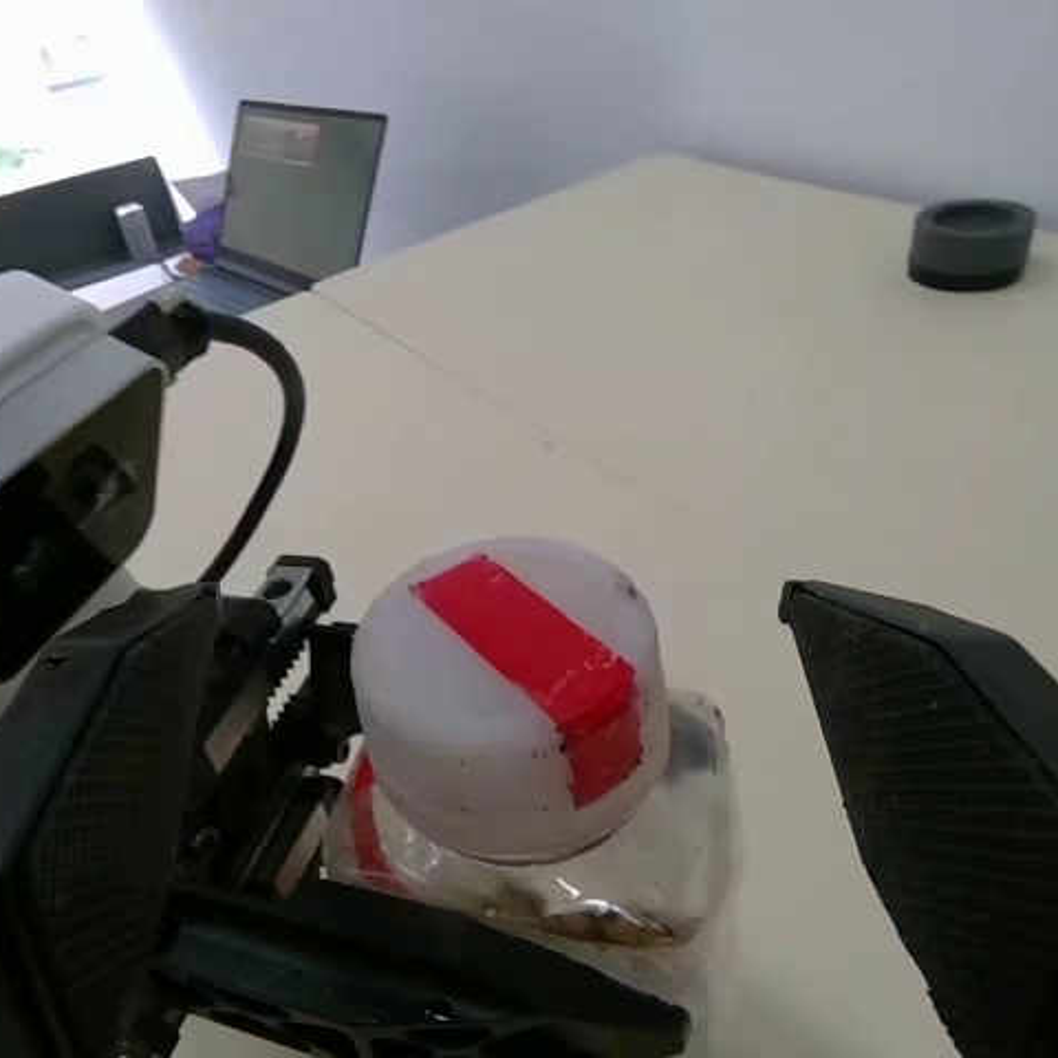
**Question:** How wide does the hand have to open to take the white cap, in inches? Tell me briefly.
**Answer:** The breadth of the white cap is about 1.3 inches.

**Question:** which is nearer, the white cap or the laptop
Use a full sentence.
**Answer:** The white cap and the laptop differ in depth, and the closer of them is the white cap.

